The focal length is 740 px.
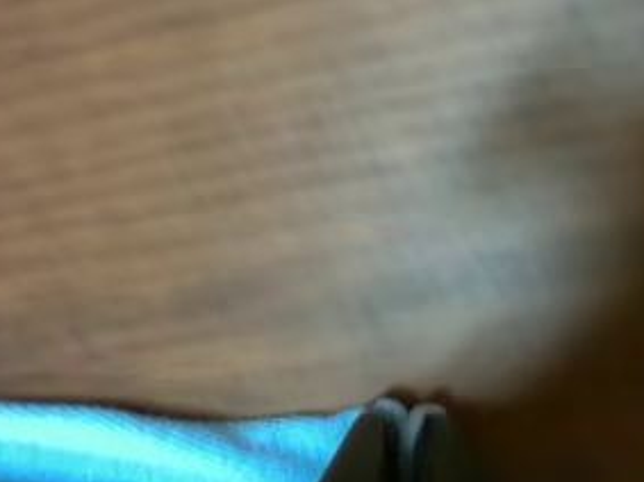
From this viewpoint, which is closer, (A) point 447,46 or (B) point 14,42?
(A) point 447,46

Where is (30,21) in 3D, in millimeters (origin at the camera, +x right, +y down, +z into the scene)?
(-43, -33, 113)

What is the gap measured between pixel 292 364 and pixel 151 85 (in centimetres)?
4.4

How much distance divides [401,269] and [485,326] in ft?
0.043

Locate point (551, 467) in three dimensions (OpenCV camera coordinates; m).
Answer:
(0.030, 0.029, 0.094)

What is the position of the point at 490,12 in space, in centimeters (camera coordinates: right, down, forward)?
(2.1, -2.9, 9.0)

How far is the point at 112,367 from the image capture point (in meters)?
0.115

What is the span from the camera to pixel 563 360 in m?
0.092

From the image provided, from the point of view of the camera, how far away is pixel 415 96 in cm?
9.4

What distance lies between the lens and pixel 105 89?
0.361ft

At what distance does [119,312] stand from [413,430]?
1.83 inches

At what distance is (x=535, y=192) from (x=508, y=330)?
0.018 meters

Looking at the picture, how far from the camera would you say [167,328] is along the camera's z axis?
0.363 ft

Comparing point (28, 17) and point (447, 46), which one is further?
point (28, 17)

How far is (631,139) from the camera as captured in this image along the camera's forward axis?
8.6 centimetres

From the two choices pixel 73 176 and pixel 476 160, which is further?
pixel 73 176

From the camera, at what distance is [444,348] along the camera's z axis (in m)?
0.097

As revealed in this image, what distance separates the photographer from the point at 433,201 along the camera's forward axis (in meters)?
0.095

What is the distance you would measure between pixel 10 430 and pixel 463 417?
0.229 ft

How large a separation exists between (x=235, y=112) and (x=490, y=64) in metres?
0.036

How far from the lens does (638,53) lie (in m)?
0.084
